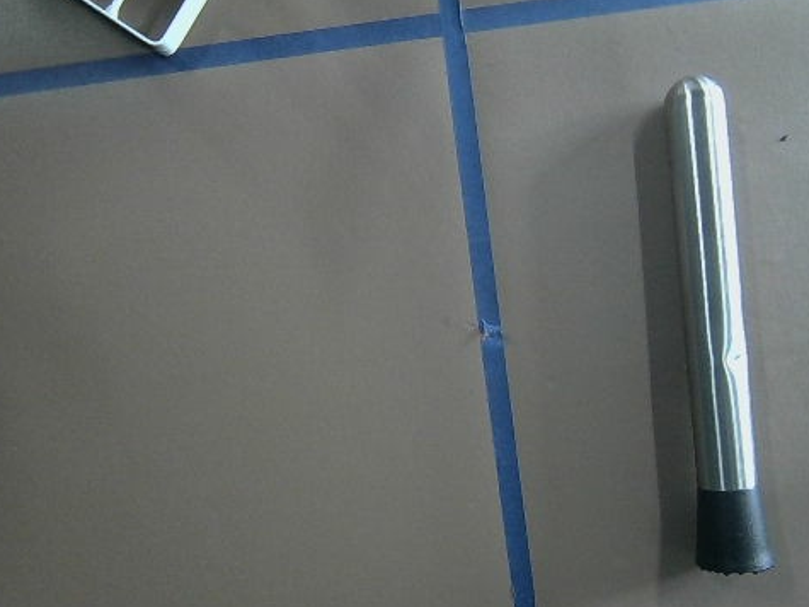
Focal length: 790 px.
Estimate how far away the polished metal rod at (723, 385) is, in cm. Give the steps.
Physical size ≈ 20.6 cm
Endpoints: (702, 78), (736, 571)
Size in the image = √((736 − 702)² + (571 − 78)²) = 494 px
Depth = focal length × physical size / size in the image = 790 × 20.6 / 494 = 32.9 cm
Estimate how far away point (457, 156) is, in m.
0.34
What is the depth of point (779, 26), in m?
0.34
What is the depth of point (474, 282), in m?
0.35
